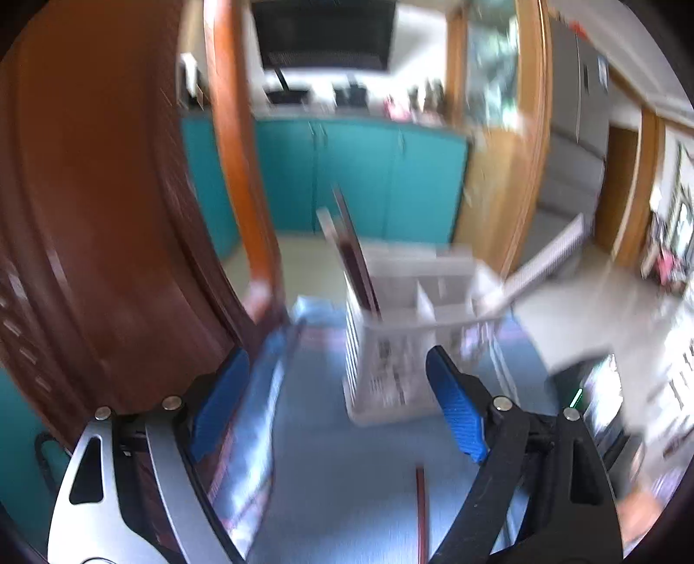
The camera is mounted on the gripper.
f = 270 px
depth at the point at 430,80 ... 137.2 cm
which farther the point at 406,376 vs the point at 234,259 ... the point at 234,259
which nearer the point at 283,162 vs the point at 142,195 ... the point at 142,195
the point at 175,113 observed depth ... 14.1 cm
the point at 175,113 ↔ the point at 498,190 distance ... 126.3 cm
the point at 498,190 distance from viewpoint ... 101.1 cm
